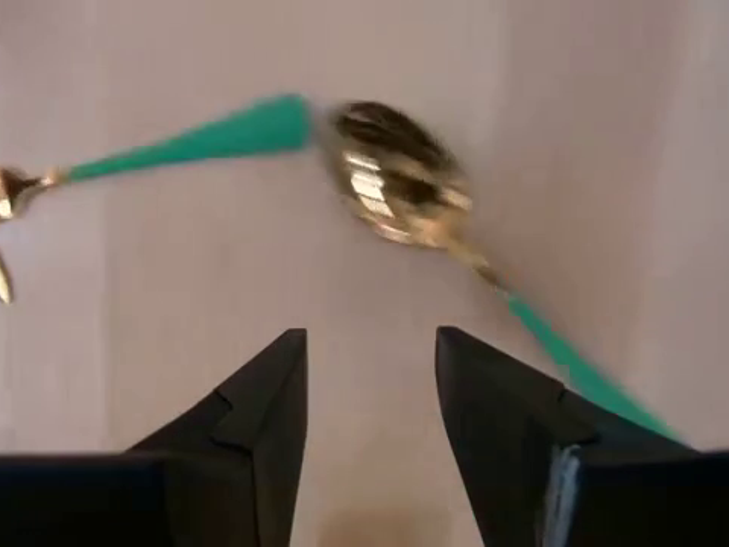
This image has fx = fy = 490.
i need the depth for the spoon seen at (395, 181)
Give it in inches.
6.5 inches.
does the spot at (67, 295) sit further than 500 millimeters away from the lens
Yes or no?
No.
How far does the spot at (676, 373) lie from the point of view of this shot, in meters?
0.168 meters.
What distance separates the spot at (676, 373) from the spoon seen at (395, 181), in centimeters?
11.1 centimeters.
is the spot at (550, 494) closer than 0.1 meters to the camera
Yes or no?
Yes.
